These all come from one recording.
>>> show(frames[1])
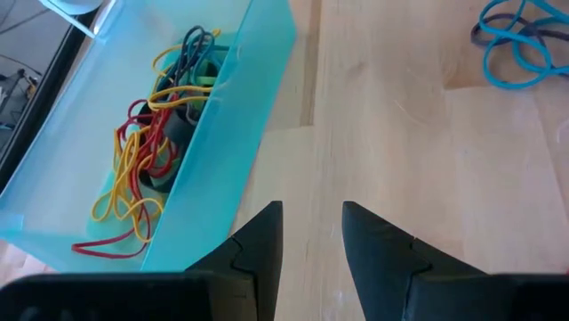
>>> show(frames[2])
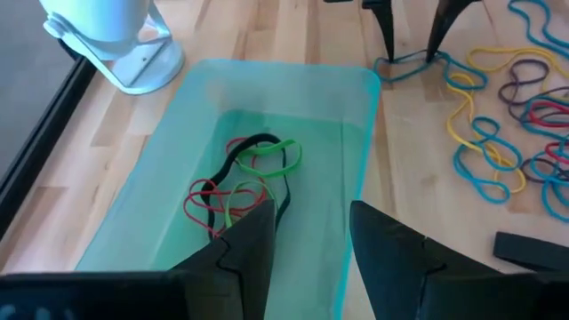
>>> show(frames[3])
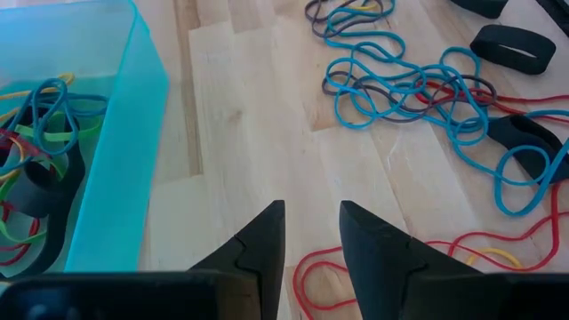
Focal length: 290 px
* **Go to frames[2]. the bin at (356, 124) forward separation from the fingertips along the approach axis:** 19.9 cm.
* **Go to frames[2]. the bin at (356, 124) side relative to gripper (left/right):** Right.
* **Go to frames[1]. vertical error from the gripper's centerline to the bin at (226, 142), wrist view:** Up by 0.4 cm.
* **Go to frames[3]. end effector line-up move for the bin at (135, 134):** Left by 11.4 cm, up by 0.7 cm.
